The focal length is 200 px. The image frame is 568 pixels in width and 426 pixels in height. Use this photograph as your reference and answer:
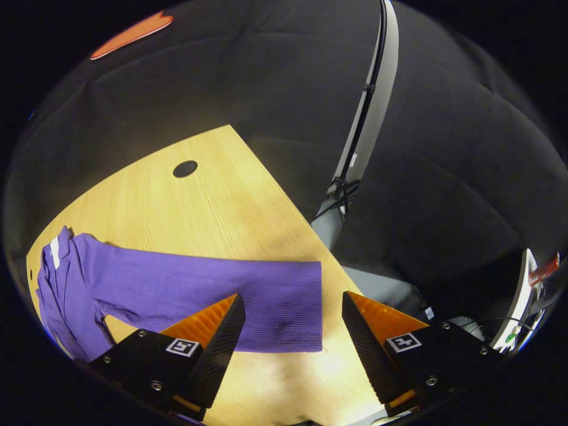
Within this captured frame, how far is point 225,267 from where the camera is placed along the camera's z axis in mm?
226

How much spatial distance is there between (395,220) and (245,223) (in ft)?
1.85

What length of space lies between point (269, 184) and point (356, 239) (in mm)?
610

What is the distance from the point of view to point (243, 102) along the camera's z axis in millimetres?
386

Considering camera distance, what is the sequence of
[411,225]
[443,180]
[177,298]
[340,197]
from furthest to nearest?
1. [340,197]
2. [411,225]
3. [443,180]
4. [177,298]

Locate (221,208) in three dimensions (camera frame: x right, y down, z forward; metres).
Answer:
(-0.097, -0.008, 0.290)

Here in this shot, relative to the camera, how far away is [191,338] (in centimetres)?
7.3

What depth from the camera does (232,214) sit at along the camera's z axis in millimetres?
285

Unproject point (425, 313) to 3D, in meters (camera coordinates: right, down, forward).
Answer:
(0.425, 0.339, 0.386)

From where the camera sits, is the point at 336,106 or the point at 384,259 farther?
the point at 384,259

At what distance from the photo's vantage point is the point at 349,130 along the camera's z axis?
55.8cm

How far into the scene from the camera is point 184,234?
10.27 inches

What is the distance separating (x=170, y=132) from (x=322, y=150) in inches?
18.28

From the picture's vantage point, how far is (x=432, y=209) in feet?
1.58

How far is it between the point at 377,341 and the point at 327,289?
0.510 ft

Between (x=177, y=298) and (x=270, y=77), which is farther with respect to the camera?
(x=270, y=77)

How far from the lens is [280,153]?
57.5 centimetres
